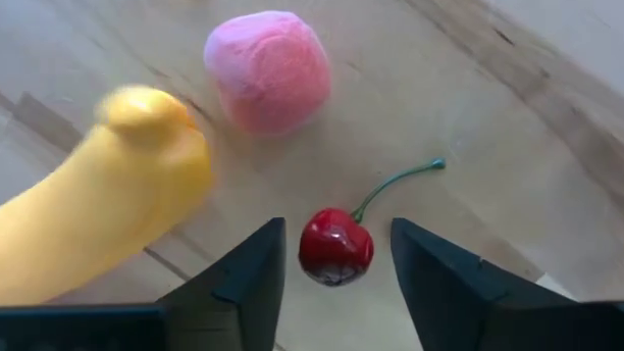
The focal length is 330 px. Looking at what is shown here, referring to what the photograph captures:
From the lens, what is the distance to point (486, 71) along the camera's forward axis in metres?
0.099

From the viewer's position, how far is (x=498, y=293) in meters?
0.060

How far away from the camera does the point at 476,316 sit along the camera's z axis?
0.203 ft

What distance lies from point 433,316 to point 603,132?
0.079 m

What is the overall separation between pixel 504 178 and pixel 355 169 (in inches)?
1.88

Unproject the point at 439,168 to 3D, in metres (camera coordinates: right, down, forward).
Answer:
(0.041, -0.002, 0.107)

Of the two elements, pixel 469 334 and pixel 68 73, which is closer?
pixel 469 334

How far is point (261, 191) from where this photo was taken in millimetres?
114

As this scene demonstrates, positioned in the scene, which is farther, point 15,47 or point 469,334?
point 15,47

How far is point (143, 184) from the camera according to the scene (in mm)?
84

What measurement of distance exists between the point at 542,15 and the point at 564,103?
0.026 m

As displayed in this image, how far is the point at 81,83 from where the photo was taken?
111mm

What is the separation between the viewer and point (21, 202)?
9.3 centimetres

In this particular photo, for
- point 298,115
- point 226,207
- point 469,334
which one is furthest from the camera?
point 226,207

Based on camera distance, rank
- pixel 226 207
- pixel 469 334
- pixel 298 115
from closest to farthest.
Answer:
pixel 469 334, pixel 298 115, pixel 226 207

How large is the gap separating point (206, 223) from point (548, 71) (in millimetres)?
120

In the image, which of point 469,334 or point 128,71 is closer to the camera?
point 469,334

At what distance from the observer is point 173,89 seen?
108 mm

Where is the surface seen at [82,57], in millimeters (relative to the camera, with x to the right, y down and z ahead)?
(-75, -39, 109)

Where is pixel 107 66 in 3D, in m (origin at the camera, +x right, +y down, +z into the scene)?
(-0.067, -0.036, 0.109)

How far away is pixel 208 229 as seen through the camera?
0.119 m

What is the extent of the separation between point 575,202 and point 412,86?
2.57 inches

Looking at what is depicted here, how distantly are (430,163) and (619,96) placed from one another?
0.188 ft
